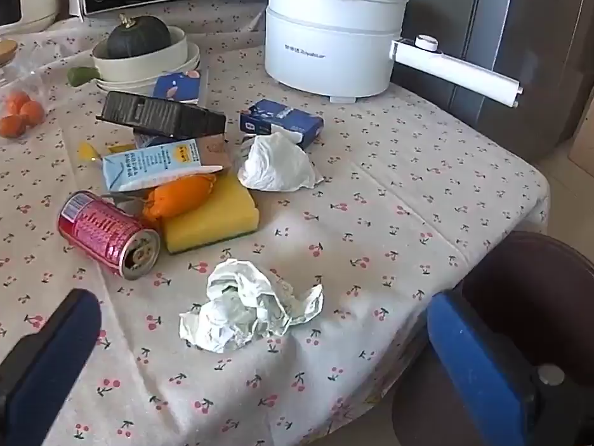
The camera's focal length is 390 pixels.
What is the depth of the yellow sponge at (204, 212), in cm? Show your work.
True size ≈ 8.6 cm
Opposite edges: (162, 225), (252, 198)
Apparent size = √((252 - 162)² + (225 - 198)²) = 94 px
Distance = focal length × true size / apparent size = 390 × 8.6 / 94 = 35.7 cm
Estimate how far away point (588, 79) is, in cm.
94.3
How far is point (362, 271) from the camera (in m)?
0.316
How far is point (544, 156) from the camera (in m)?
1.043
